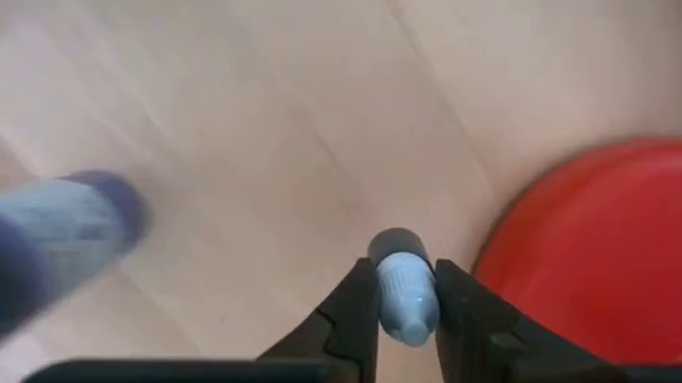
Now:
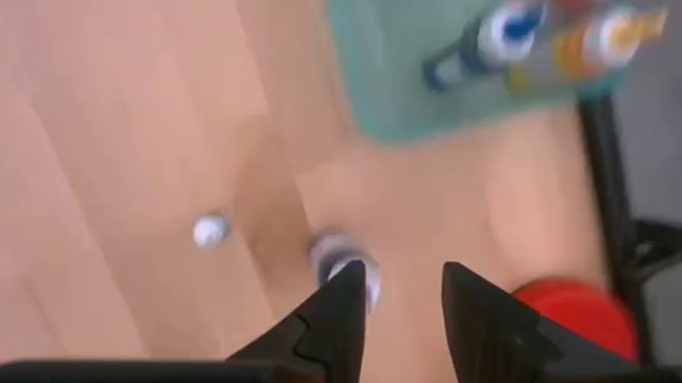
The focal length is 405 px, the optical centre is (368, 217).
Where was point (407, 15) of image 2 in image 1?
out of view
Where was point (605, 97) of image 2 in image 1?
out of view
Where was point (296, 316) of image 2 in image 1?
on the gripper
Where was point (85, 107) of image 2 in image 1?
out of view
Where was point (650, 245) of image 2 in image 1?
out of view
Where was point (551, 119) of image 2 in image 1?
out of view
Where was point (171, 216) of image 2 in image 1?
out of view
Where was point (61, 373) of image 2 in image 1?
on the gripper
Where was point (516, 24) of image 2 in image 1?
out of view
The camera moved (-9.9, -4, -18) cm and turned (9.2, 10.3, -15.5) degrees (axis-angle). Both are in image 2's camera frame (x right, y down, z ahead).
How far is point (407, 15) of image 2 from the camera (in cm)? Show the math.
Match in image 1: out of view, so can't triangulate
Depth by eye ≈ 29.6 cm
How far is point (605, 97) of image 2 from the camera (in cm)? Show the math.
Match in image 1: out of view, so can't triangulate
Depth by eye ≈ 33.1 cm
